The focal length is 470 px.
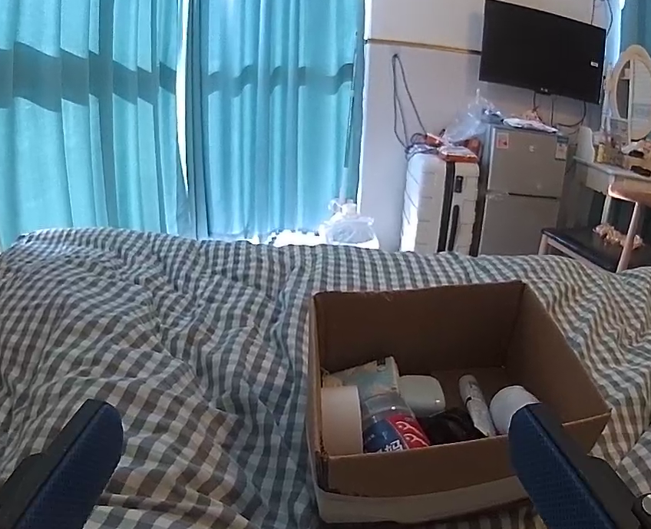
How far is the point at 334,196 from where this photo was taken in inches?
101.86

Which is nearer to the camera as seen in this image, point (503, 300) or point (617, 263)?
point (503, 300)

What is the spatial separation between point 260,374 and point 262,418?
80 millimetres

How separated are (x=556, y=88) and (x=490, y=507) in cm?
241.0

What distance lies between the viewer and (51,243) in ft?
2.484

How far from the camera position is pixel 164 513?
0.253 metres

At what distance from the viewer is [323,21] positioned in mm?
2226

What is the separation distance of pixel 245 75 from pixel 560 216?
5.912ft

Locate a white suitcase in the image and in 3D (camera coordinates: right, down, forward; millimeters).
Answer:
(441, 206), at (510, -254, 2036)

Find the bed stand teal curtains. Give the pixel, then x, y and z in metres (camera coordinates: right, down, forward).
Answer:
(170,38), at (-0.753, -1.111, 2.033)

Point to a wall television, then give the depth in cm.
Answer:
(544, 49), 207.1 cm

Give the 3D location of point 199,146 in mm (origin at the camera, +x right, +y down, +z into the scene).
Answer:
(-660, -621, 2365)

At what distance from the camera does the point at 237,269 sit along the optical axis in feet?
2.349

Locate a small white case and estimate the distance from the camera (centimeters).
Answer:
(424, 392), 43.5 centimeters

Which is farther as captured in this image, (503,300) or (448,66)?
(448,66)

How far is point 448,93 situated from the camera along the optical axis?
7.363 ft

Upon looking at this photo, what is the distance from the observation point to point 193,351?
50.3 centimetres

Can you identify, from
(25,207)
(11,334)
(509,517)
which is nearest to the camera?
(509,517)

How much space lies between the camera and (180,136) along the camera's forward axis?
2317 mm

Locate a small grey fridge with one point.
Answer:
(525, 191)

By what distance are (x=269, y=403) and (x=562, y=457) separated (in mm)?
389

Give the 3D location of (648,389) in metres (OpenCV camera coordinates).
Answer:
(0.357, 0.136, 0.419)

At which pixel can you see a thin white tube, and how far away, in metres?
[475, 398], 0.398 metres
